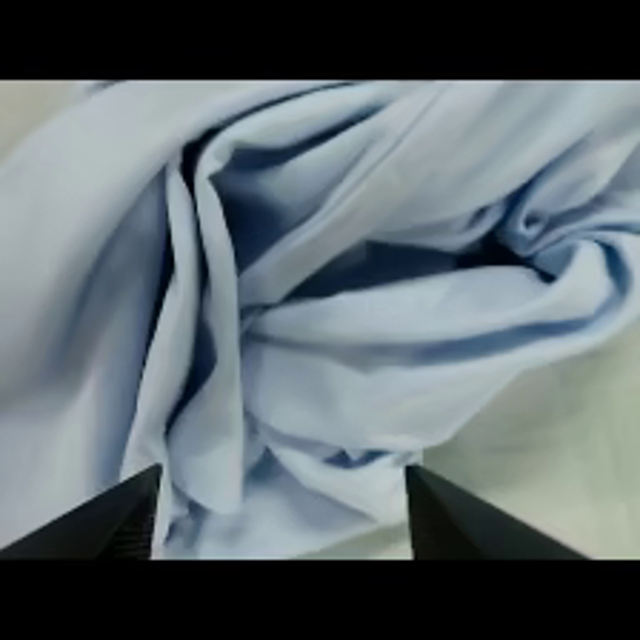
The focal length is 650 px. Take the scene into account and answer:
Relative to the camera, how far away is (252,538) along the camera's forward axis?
0.275m

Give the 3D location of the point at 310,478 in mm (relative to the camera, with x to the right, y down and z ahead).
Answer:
(13, 50, 269)

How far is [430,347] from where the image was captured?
260 mm

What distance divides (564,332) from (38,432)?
22.4 centimetres

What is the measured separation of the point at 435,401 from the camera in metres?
0.258

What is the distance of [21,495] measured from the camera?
290mm

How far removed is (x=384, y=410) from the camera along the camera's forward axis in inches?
10.26

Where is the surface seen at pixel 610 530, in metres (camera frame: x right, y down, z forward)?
(0.130, 0.068, 0.257)

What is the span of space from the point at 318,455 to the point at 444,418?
0.053 m

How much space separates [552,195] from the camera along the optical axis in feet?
0.828

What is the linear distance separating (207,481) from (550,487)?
13.8cm

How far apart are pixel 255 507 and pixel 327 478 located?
34 mm

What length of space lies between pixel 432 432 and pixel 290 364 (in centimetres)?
6.4

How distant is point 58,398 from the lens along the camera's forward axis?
0.288 metres

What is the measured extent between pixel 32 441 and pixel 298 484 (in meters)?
0.119

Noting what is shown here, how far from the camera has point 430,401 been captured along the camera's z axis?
258 millimetres

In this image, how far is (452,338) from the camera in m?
0.258

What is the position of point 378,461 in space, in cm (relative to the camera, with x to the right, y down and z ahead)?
(4.1, 4.3, 26.7)
